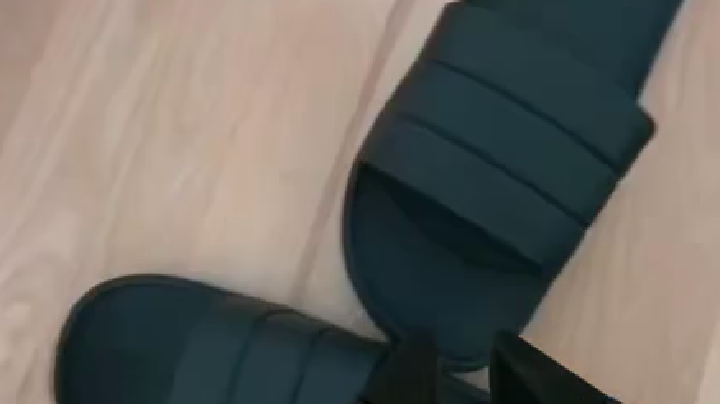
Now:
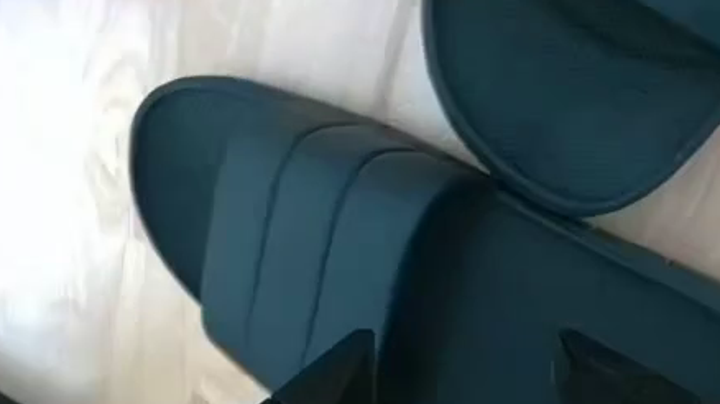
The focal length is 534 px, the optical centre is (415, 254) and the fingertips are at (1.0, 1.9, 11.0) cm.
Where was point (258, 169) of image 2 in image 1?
[223, 348]
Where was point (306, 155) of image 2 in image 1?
[268, 333]
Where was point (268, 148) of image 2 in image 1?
[230, 330]
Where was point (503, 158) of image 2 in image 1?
[404, 329]
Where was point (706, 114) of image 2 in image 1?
[528, 302]
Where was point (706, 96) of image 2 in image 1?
[526, 293]
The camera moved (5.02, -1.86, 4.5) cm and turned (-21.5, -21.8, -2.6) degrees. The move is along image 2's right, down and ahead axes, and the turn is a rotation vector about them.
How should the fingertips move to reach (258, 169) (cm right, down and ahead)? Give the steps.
Match in image 1: (223, 348)
Lens distortion: small
Corrected for the turn = (223, 348) rotated by (21.5, 21.8, 2.6) degrees = (436, 139)
Disparity in x = 436 - 258 = 178 px
Pixels from centre = 436 - 415 = 21 px
Depth = (focal length * move right - pixels from centre * move ahead) / disparity = (534 * 5.02 - 21 * 4.5) / 178 = (2680.68 - 94.5) / 178 = 2586.18 / 178 = 14.5 cm
Right of the camera = (x - centre x) * depth / focal length = (258 - 415) * 14.5 / 534 = -4.3 cm
Down from the camera = (y - centre y) * depth / focal length = (169 - 254) * 14.5 / 534 = -2.3 cm
From the fingertips = (right, down, depth) - fingertips = (-4.3, -2.3, 14.5) - (1.0, 1.9, 11.0) = (-5.3, -4.2, 3.5) cm
Would closing now pinch that exact spot? no
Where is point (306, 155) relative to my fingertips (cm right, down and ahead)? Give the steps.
Match in image 1: (268, 333)
Lens distortion: small
Corrected for the turn = (268, 333) rotated by (21.5, 21.8, 2.6) degrees = (478, 126)
Disparity in x = 478 - 306 = 172 px
Pixels from centre = 478 - 415 = 63 px
Depth = (focal length * move right - pixels from centre * move ahead) / disparity = (534 * 5.02 - 63 * 4.5) / 172 = (2680.68 - 283.5) / 172 = 2397.18 / 172 = 13.9 cm
Right of the camera = (x - centre x) * depth / focal length = (306 - 415) * 13.9 / 534 = -2.8 cm
Down from the camera = (y - centre y) * depth / focal length = (155 - 254) * 13.9 / 534 = -2.6 cm
From the fingertips = (right, down, depth) - fingertips = (-2.8, -2.6, 13.9) - (1.0, 1.9, 11.0) = (-3.8, -4.5, 2.9) cm
Would closing now pinch that exact spot? no
